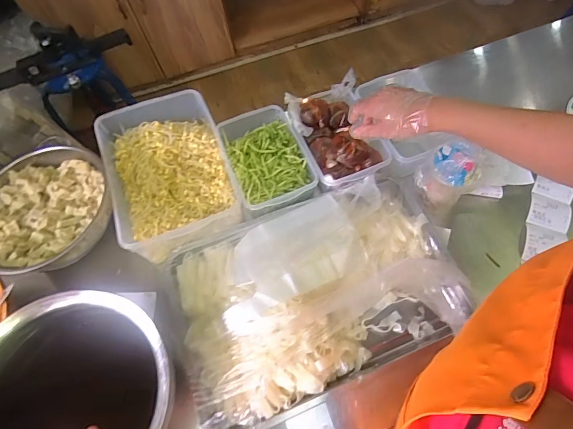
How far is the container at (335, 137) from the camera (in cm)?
78.0
